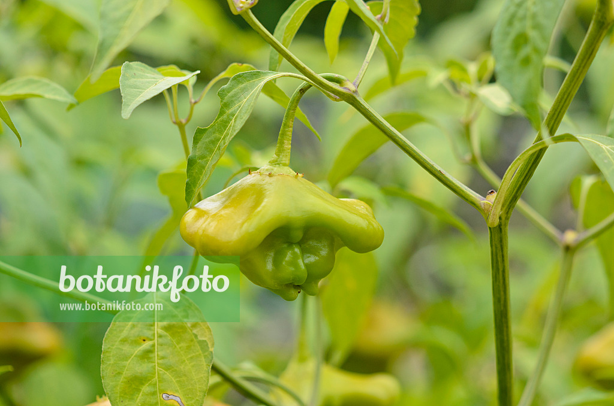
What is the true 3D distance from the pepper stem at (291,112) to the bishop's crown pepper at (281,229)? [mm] Best guess: 38 mm.
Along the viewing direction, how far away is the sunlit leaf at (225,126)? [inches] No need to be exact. The depth is 10 in.
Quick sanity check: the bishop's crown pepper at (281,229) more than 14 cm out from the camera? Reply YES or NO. YES
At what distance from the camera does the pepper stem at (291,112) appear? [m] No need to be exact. It's 0.26 m away.
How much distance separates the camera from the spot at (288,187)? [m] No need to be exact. The camera is 0.25 m from the spot at (288,187).
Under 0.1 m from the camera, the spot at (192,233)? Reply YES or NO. NO
